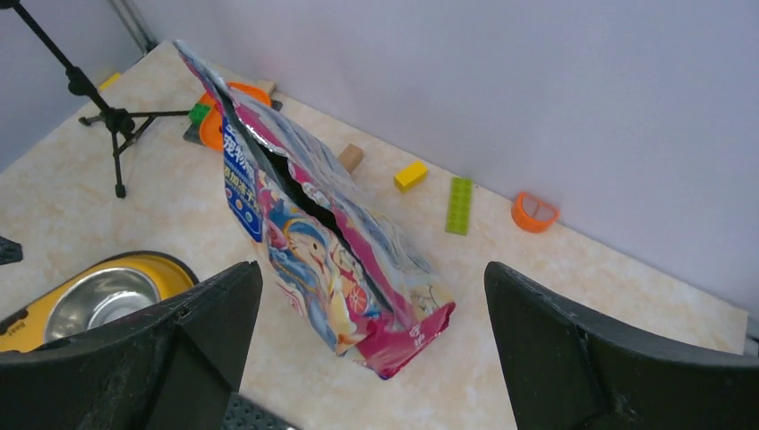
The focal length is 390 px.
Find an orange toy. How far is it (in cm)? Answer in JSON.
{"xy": [533, 214], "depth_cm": 57.1}
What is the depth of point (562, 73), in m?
0.41
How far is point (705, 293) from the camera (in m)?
0.55
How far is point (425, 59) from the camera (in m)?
0.49
